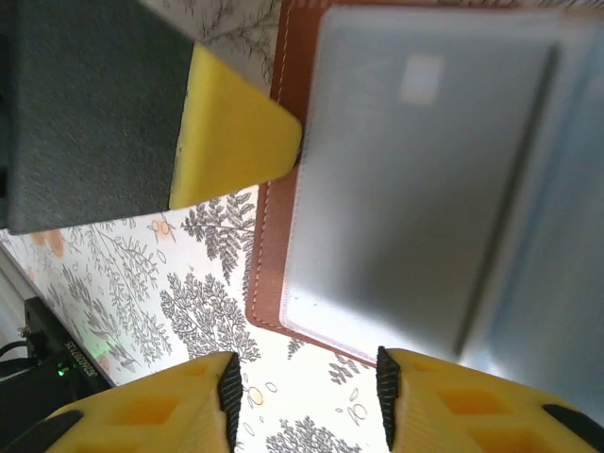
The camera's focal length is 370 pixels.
The distance between the camera and the card holder @ <270, 246> comes out to 0.135 m.
From where the picture was taken, the spot at pixel <135, 152> is about 0.075 m away.
Of the pair the spot at pixel <230, 354> and the spot at pixel <330, 91>, the one farther out is the spot at pixel <330, 91>.
From the viewpoint of this photo, the spot at pixel <327, 252> is 0.121 m away.
